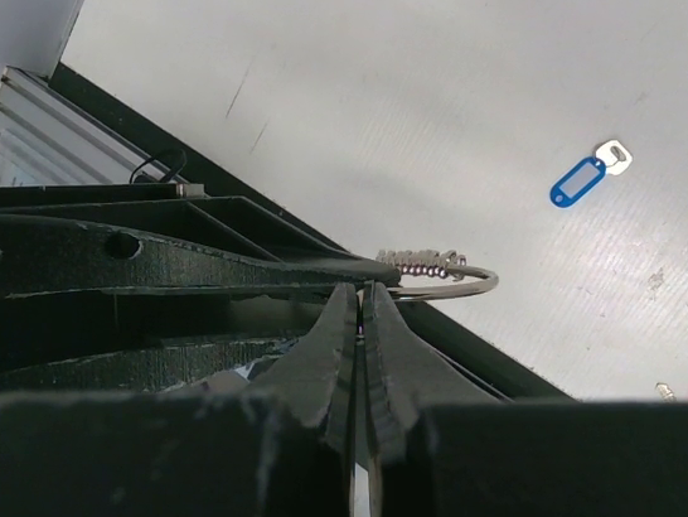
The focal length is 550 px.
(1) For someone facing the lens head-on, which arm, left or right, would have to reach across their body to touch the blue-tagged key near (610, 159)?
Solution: right
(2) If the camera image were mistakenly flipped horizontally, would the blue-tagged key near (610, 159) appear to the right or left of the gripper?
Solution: left
